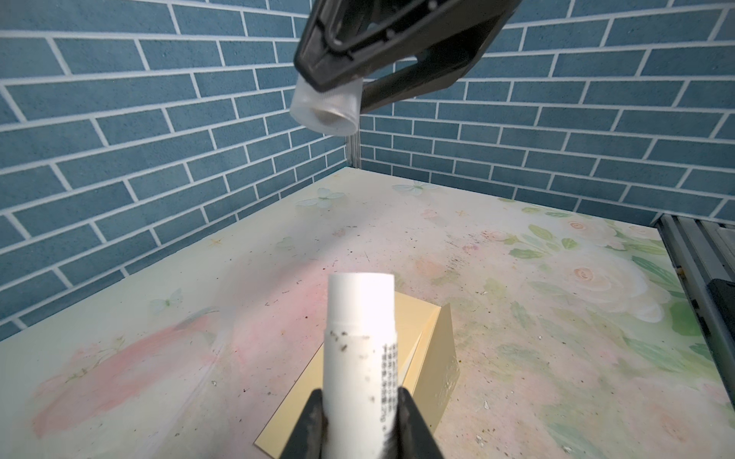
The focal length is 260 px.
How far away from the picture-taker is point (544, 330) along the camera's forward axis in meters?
0.309

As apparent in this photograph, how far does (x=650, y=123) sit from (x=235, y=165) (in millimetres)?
786

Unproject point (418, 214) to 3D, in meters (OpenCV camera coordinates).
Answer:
(0.128, -0.071, 0.546)

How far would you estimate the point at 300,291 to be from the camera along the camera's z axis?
1.243ft

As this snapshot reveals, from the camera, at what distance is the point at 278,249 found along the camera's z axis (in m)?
0.464

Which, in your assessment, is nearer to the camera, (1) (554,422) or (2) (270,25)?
(1) (554,422)

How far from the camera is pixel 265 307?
0.358 meters

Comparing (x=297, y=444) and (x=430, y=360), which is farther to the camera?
(x=430, y=360)

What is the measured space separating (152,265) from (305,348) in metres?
0.336

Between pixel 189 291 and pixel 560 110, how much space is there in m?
0.747

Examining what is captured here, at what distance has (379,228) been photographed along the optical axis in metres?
0.507

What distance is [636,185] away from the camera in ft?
1.664

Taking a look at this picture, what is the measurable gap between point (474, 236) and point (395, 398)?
1.457ft

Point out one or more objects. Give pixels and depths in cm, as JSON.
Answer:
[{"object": "white glue stick", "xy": [360, 337], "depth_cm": 7.7}, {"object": "envelope", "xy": [430, 349], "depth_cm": 29.3}, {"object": "translucent cap", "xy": [325, 107], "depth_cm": 9.9}]

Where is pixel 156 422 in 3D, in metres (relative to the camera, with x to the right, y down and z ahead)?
(-0.193, 0.153, 0.246)

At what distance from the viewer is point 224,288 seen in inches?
15.33

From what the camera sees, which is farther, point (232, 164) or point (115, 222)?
point (232, 164)

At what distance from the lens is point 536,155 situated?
22.65 inches
